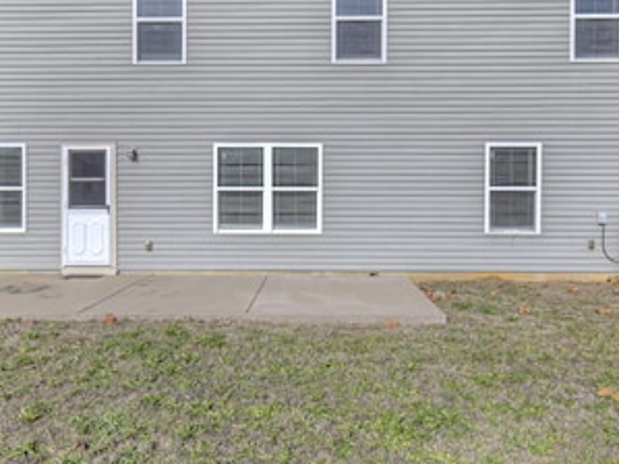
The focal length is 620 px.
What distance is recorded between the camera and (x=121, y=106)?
10190 mm

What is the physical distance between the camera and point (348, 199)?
33.4ft

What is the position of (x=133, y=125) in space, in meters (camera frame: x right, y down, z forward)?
(-2.91, -1.78, 10.19)

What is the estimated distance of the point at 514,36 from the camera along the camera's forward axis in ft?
32.8

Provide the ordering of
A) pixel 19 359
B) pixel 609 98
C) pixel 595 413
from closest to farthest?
1. pixel 595 413
2. pixel 19 359
3. pixel 609 98

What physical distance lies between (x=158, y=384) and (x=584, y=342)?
402cm

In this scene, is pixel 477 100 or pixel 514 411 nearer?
pixel 514 411

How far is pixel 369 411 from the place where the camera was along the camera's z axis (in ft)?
13.7

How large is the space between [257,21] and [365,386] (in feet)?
23.7

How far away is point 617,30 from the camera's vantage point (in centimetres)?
993

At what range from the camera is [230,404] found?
14.1ft

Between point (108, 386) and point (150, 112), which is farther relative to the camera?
point (150, 112)

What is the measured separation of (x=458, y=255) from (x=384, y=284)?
66.8 inches

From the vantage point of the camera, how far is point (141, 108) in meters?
10.2

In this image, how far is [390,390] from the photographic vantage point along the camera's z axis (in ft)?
15.1

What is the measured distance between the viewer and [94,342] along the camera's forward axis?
5.98 meters

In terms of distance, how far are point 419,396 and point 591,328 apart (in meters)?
3.15

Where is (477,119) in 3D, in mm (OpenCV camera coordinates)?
(2716, -1847, 10096)

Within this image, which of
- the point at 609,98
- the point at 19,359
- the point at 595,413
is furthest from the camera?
the point at 609,98

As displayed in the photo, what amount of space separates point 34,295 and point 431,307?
5262mm

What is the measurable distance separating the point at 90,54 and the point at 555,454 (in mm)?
9297

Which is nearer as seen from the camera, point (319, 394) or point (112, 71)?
point (319, 394)

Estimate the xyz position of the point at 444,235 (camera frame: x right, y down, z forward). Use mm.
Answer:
(2182, 34, 10185)
